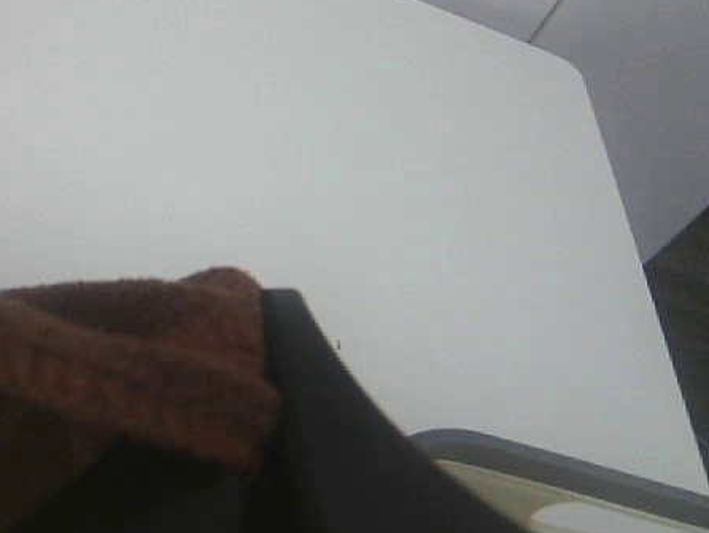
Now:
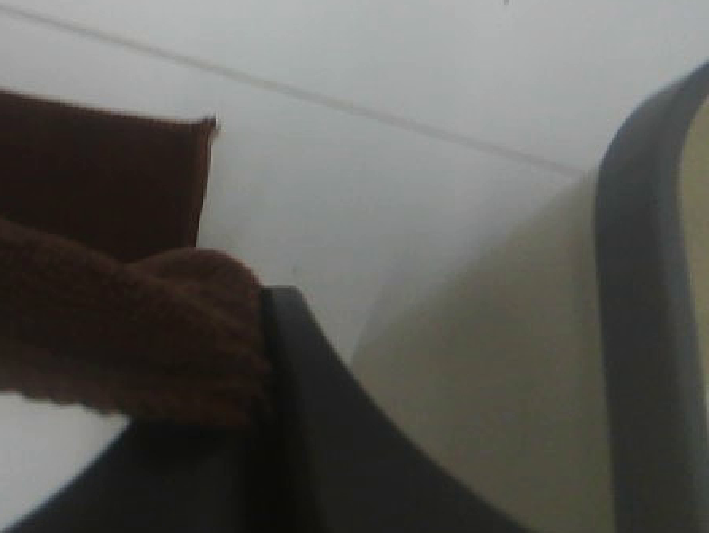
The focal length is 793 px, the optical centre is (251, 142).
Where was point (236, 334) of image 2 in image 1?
on the gripper
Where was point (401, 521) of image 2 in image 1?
on the gripper
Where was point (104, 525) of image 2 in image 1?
on the gripper
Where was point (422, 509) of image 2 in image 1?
on the gripper
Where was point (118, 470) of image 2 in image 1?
on the gripper
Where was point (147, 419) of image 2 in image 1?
on the gripper
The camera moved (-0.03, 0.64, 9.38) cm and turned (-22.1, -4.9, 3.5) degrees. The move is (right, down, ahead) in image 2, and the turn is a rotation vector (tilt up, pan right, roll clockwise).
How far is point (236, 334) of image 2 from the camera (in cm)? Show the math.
Same point in image 1: it moves with the camera, so can't triangulate
Depth by eye ≈ 10.1 cm
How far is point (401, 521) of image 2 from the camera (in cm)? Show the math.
Same point in image 1: it moves with the camera, so can't triangulate
Depth by eye ≈ 6.4 cm
